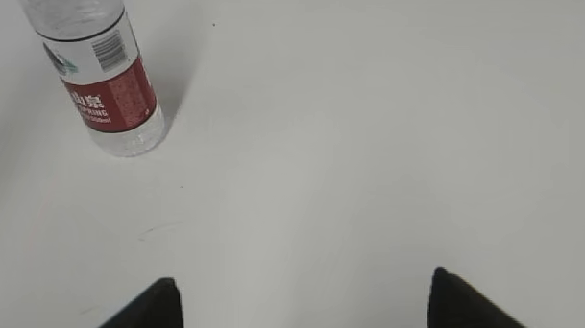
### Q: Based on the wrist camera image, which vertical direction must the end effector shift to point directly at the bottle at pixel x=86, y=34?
Up.

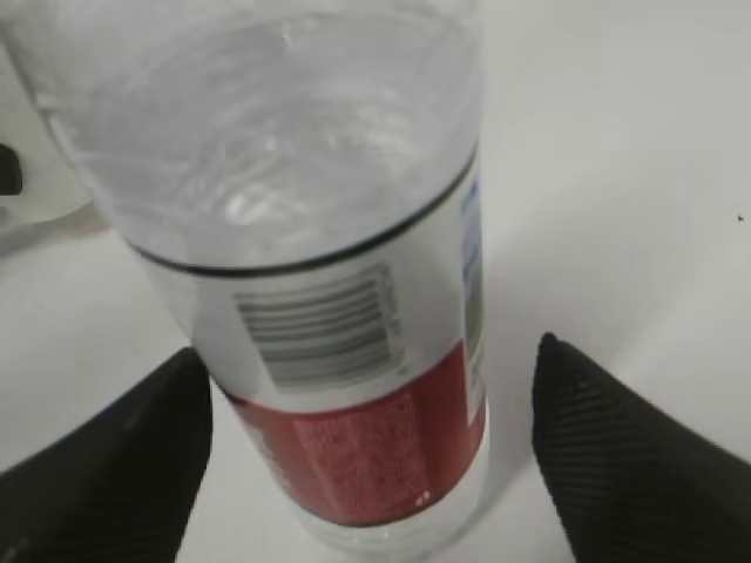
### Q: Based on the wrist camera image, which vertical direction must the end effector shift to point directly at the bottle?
Up.

